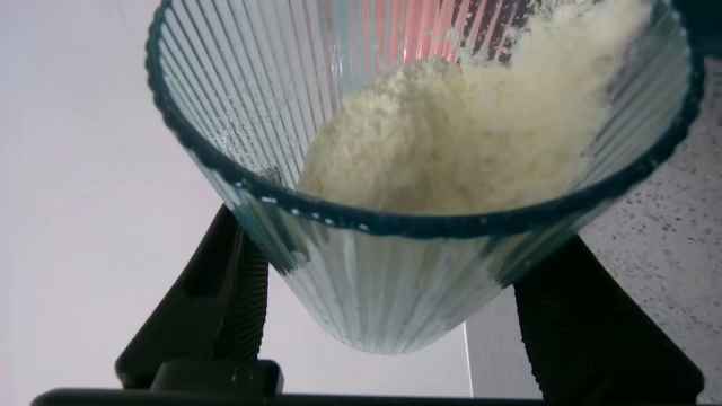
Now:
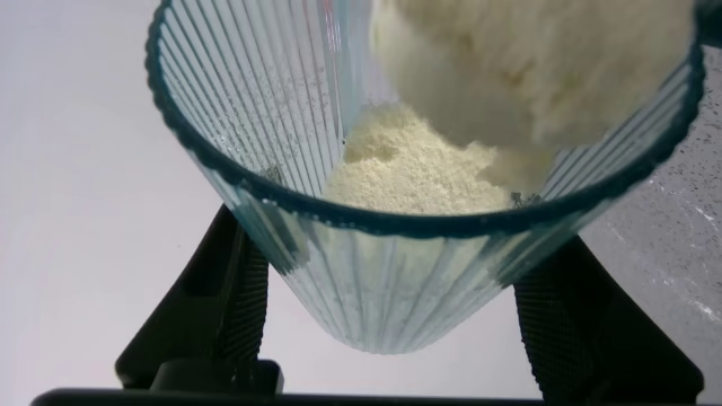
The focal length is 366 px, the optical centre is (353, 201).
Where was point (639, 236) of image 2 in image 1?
hidden
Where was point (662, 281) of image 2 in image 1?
hidden
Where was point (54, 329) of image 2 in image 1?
out of view
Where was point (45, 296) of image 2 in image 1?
out of view
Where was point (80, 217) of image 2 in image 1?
out of view
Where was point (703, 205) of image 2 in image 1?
hidden
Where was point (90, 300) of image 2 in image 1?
out of view
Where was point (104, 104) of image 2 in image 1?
out of view
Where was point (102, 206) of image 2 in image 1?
out of view
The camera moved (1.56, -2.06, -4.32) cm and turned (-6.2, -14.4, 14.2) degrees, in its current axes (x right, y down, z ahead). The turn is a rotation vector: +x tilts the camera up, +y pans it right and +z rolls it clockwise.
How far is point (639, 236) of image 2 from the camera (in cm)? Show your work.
Match in image 1: hidden, so can't triangulate
Depth ≈ 37.6 cm
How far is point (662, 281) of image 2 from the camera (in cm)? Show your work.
Match in image 1: hidden, so can't triangulate
Depth ≈ 40.1 cm
